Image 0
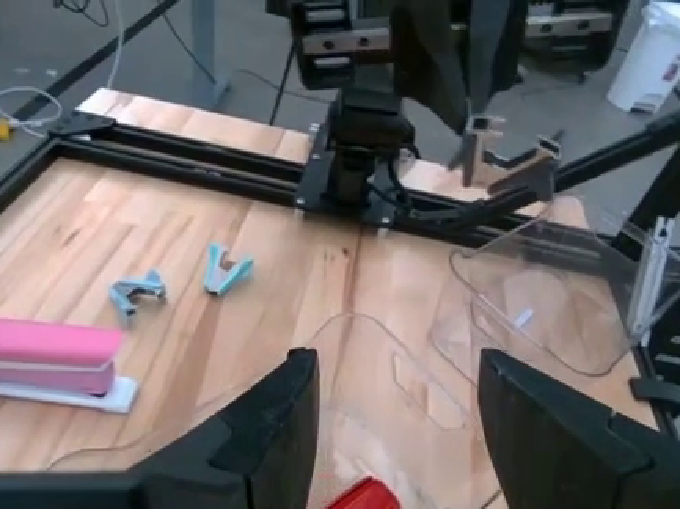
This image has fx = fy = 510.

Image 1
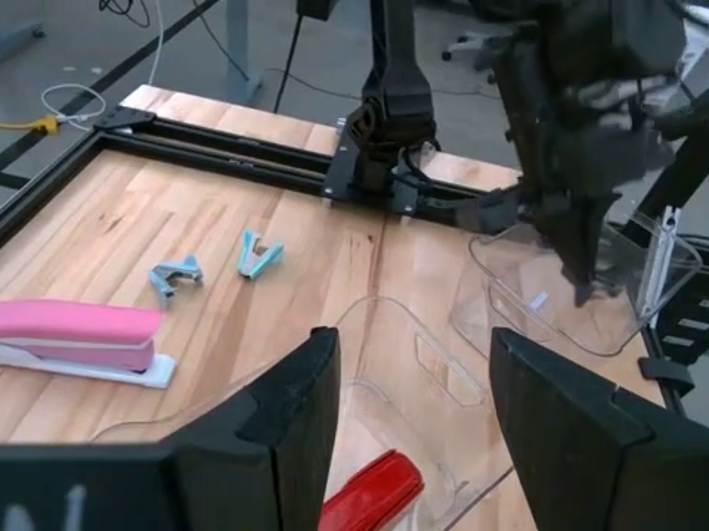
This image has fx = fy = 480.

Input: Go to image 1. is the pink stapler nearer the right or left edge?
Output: Left
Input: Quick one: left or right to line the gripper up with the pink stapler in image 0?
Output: Left
